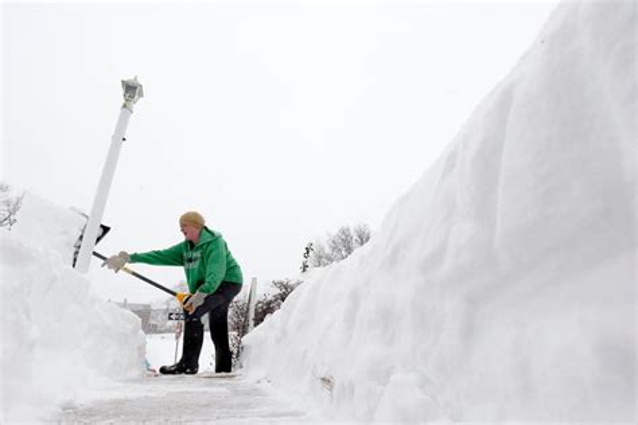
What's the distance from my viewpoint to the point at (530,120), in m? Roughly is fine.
about 2.16 meters

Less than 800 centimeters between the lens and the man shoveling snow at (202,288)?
yep

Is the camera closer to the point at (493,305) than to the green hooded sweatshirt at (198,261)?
yep

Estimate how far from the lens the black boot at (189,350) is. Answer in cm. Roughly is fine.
about 486 centimeters

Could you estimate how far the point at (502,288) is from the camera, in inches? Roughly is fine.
about 85 inches

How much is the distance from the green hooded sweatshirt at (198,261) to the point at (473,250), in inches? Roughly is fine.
about 127 inches

